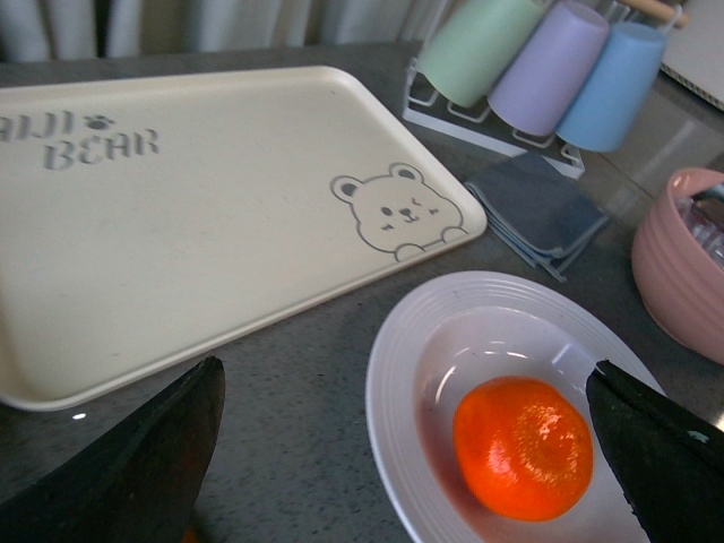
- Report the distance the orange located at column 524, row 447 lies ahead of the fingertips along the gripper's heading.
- The orange located at column 524, row 447: 0.073 meters.
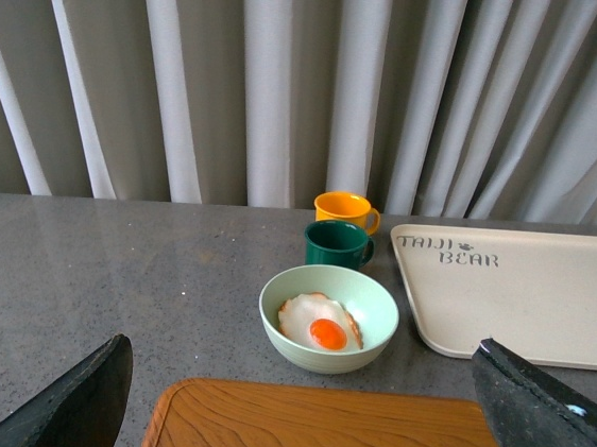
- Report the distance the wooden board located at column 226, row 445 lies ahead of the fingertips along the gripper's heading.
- The wooden board located at column 226, row 445: 0.128 meters.
